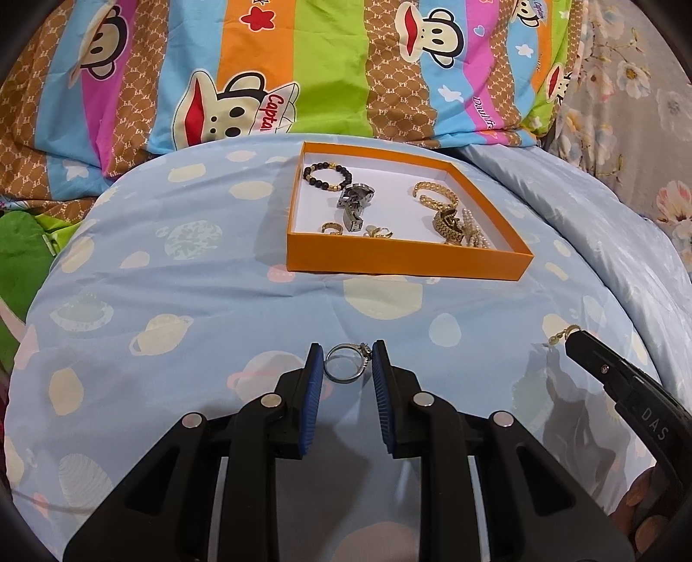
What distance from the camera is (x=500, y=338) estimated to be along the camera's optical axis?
0.535 feet

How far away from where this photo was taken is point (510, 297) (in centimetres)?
19.3

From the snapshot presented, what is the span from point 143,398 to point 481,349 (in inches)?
8.13

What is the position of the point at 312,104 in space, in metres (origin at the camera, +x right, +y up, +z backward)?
(-0.058, 0.311, -0.393)

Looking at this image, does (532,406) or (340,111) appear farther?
(340,111)

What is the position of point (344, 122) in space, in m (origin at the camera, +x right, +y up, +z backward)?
(-0.003, 0.276, -0.403)

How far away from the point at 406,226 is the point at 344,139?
251mm

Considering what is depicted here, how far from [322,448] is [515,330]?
0.159 metres

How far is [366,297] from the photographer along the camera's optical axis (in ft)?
0.572

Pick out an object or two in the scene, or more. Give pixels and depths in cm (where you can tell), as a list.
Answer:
- silver ring [346,363]
- black-and-gold bead bracelet [328,175]
- silver watch [354,205]: 23.9 cm
- planet-print bed cover [173,302]: 14.7 cm
- orange box [409,261]: 18.3 cm
- gold chain bracelet [435,194]

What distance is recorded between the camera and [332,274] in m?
0.184

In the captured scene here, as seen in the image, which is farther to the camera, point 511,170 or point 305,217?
point 511,170

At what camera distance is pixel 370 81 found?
40.9 cm

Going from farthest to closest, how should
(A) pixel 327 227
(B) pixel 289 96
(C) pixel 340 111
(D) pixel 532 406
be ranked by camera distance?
(C) pixel 340 111 > (B) pixel 289 96 > (A) pixel 327 227 > (D) pixel 532 406

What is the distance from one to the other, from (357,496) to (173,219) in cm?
25.4

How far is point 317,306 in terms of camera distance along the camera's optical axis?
16.5 centimetres

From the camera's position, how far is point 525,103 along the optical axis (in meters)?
0.542

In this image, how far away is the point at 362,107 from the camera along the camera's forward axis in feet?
1.384
